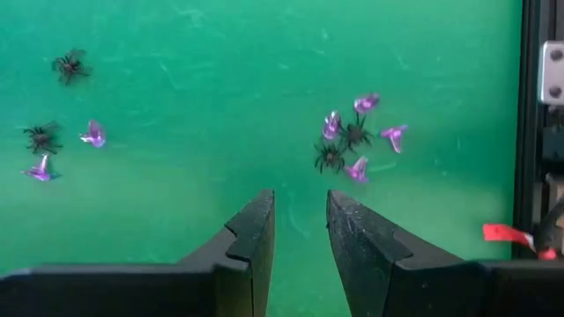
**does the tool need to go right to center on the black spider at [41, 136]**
no

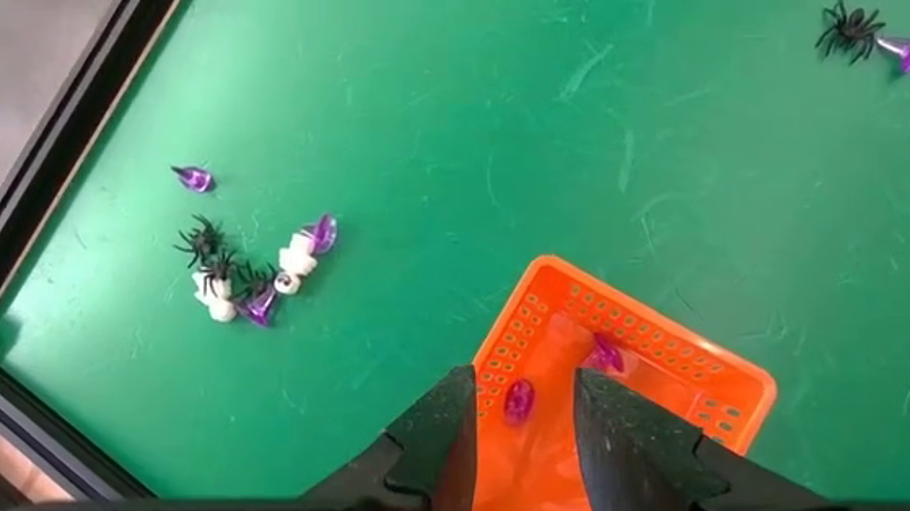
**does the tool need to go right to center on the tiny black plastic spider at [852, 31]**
yes

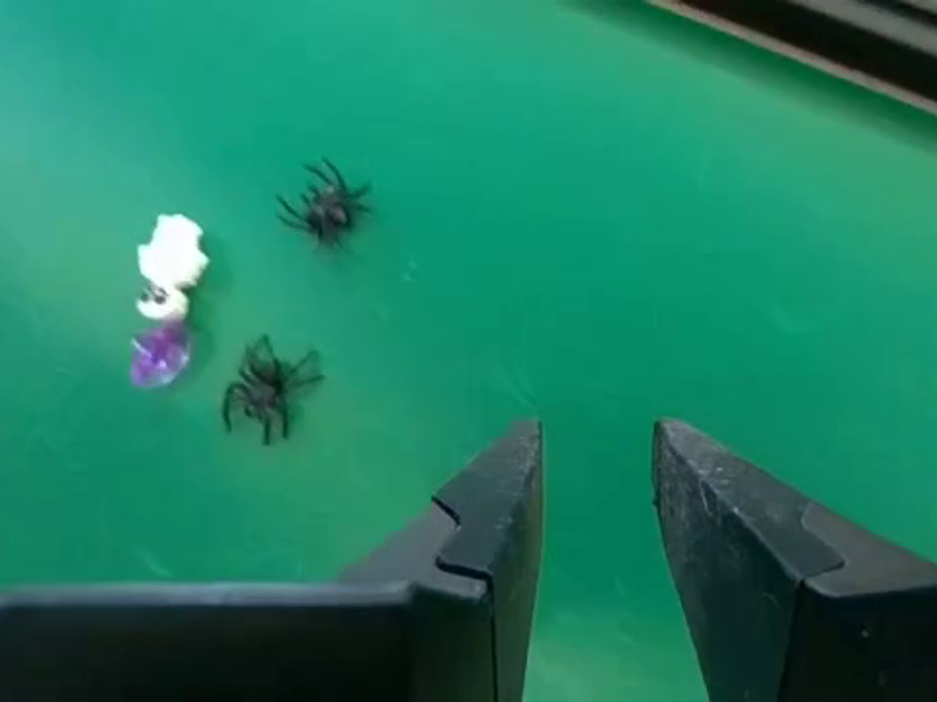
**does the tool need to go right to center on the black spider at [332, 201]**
no

